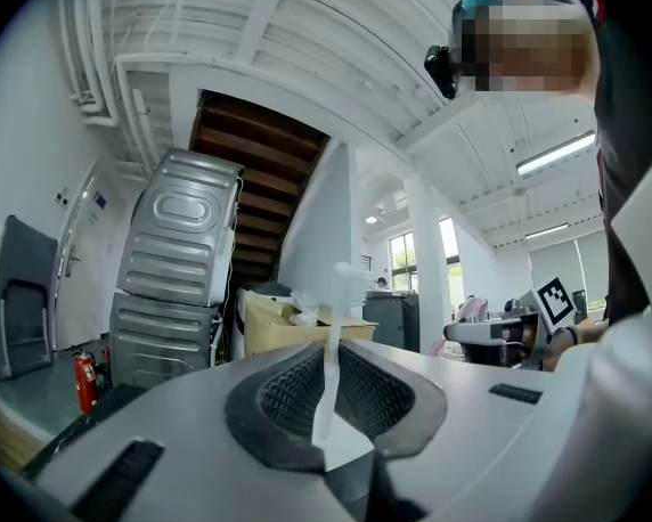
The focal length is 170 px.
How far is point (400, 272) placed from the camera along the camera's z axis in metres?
4.875

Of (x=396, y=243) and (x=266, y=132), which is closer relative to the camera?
(x=266, y=132)

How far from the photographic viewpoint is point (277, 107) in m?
1.084

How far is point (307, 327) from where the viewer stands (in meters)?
0.655

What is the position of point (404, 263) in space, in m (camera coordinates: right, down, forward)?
(2.305, 0.088, 4.831)

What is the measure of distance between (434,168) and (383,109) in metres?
1.105

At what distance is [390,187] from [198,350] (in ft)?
11.329

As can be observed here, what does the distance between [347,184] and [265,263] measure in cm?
168.2

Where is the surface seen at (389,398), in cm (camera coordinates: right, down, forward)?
(2.8, 6.0, 6.1)

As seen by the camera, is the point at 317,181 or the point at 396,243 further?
the point at 396,243

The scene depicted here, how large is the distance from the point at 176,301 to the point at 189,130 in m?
1.512

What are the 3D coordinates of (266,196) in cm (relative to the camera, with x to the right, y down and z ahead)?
(-69.1, -74.4, 185.8)

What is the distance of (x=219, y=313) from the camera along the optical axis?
2.734 feet

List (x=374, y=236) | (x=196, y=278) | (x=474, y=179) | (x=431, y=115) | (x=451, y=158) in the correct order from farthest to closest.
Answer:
(x=374, y=236) → (x=474, y=179) → (x=451, y=158) → (x=431, y=115) → (x=196, y=278)

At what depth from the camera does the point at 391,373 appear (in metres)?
0.065

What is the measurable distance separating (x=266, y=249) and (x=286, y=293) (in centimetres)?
92.5

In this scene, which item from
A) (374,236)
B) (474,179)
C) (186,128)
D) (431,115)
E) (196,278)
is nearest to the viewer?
(196,278)

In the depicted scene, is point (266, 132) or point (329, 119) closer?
point (329, 119)

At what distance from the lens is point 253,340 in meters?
0.676

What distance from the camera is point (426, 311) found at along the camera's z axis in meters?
1.437

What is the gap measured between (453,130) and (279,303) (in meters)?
2.370

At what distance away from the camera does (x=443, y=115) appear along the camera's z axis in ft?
3.720

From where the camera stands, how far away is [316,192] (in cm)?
192.9
